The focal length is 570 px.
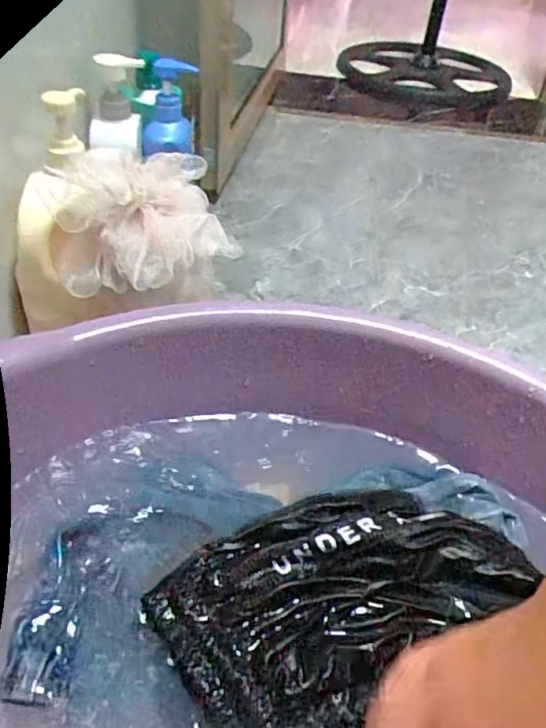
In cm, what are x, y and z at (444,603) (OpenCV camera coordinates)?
(10.8, 15.0, 36.1)

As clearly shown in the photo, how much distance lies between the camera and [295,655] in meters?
0.33

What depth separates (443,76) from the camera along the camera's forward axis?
1717mm

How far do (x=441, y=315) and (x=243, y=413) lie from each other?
1.487 ft

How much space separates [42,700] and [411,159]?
1.24 meters

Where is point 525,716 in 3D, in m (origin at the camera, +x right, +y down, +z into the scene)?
(0.114, 0.160, 0.260)

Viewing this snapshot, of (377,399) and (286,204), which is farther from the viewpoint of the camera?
(286,204)

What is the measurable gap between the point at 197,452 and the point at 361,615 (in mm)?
170

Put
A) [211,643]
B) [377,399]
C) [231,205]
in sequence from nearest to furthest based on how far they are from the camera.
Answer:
1. [211,643]
2. [377,399]
3. [231,205]

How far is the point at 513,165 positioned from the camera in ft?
4.20

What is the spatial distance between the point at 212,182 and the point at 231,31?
4.678ft

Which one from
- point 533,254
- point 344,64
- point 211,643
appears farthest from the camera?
point 344,64

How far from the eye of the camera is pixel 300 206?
108.4 cm

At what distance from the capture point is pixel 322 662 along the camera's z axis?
13.06 inches

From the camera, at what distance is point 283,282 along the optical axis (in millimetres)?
859

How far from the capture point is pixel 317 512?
400 millimetres

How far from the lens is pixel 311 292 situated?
861 millimetres

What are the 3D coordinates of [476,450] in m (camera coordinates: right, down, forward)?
(0.158, 0.068, 0.448)

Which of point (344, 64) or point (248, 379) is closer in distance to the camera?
point (248, 379)

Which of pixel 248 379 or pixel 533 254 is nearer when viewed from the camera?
pixel 248 379

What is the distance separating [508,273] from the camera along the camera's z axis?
90.6 cm

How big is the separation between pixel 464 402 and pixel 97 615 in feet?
0.97

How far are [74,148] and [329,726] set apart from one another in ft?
1.69
